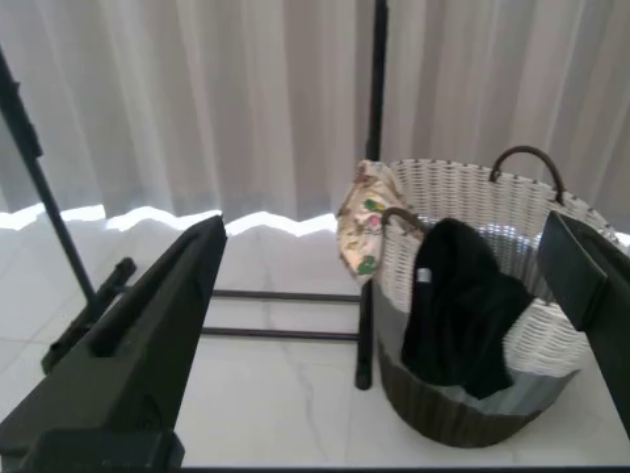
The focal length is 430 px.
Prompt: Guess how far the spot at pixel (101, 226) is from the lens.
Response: I'd estimate 145.6 cm.

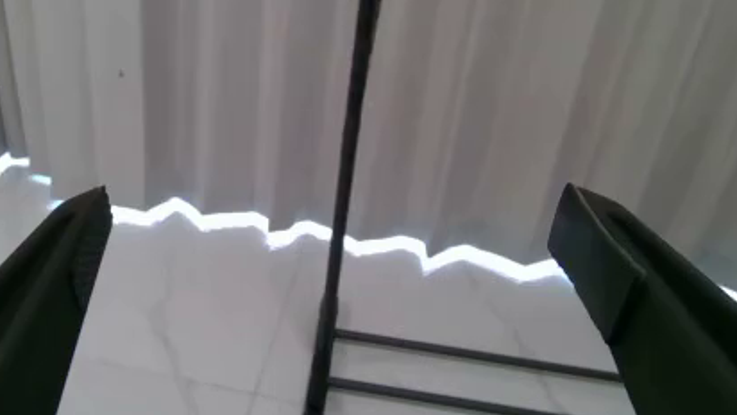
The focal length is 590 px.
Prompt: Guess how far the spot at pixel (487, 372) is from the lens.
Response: I'd estimate 119.3 cm.

